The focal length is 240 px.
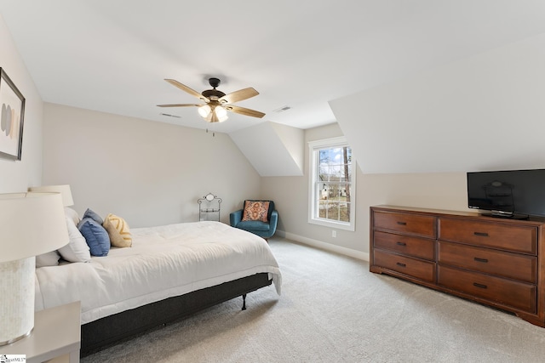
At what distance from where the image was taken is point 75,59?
2.28m

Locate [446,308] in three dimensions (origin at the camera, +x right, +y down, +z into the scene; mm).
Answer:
(1827, 1331, 2510)

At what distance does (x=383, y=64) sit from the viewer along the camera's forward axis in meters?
2.30

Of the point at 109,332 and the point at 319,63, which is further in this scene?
the point at 319,63

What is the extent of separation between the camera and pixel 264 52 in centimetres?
212

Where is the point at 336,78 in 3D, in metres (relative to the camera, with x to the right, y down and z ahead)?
(0.71, -1.13, 2.62)

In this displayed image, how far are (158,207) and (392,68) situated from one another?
4.29 meters

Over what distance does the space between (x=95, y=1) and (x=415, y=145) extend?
138 inches

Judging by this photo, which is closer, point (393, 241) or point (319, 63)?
point (319, 63)

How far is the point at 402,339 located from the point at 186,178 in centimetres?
426

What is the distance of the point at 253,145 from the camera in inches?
208

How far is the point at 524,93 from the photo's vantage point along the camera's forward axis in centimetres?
217

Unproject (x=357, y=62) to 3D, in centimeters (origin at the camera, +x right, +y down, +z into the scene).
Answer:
(81, -113, 228)

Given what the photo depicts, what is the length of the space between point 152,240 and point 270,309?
4.98 ft

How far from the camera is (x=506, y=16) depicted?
5.36 ft

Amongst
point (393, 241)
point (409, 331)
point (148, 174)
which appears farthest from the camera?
point (148, 174)

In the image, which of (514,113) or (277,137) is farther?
(277,137)

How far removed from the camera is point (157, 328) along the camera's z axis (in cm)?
212

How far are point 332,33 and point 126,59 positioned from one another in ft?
6.25

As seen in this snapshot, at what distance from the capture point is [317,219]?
485 cm

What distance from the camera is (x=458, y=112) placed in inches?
102

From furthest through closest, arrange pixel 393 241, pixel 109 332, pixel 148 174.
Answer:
pixel 148 174 > pixel 393 241 > pixel 109 332

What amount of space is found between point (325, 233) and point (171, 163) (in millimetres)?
3298
